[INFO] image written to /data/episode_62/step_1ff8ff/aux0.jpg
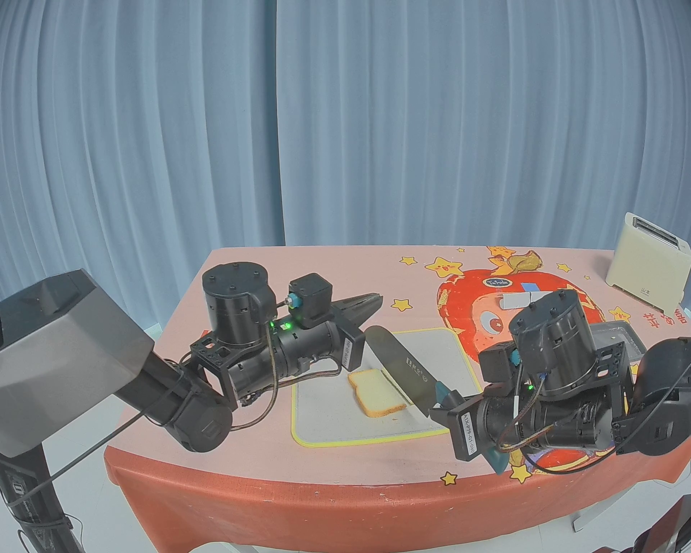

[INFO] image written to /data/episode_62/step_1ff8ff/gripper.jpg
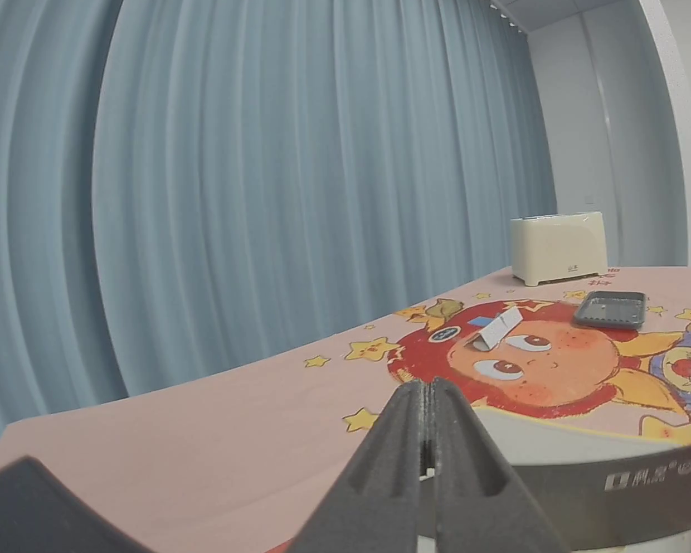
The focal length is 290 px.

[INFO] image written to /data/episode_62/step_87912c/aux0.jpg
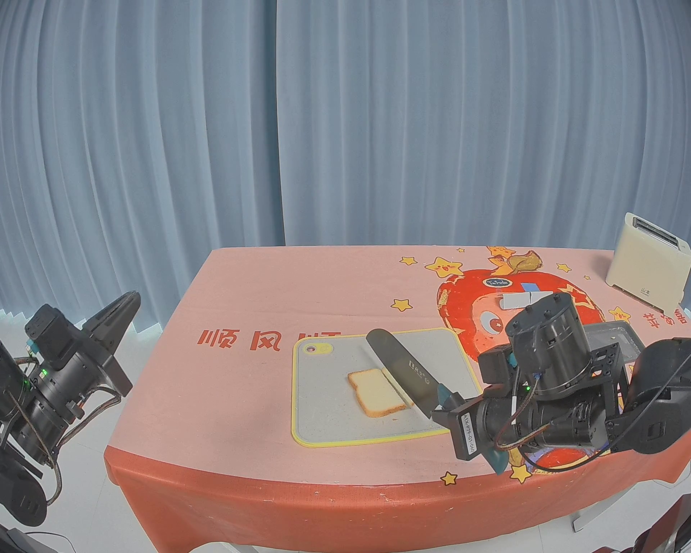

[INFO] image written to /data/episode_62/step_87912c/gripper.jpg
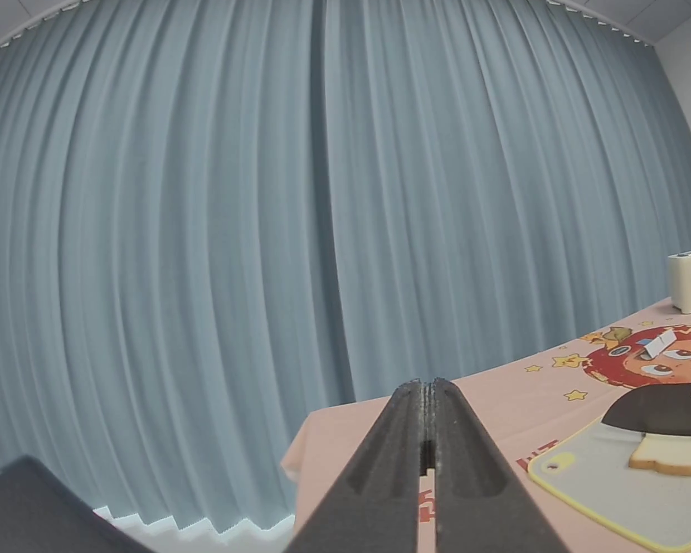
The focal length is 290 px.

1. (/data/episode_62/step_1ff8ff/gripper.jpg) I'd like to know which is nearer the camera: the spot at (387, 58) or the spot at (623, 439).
The spot at (623, 439)
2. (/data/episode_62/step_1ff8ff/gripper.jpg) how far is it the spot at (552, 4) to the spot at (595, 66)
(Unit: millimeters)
753 mm
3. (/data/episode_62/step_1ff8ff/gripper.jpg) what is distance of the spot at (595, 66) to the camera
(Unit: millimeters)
1580 mm
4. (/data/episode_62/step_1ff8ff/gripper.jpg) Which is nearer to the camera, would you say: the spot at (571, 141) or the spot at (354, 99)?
The spot at (354, 99)
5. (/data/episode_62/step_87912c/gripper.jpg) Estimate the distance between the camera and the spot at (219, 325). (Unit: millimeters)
1066 mm
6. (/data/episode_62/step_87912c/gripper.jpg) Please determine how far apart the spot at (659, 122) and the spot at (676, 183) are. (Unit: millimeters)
554 mm
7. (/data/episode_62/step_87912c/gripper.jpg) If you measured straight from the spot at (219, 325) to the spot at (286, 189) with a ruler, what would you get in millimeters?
550 mm
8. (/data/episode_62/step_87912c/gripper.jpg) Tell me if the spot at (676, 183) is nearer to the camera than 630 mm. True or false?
False
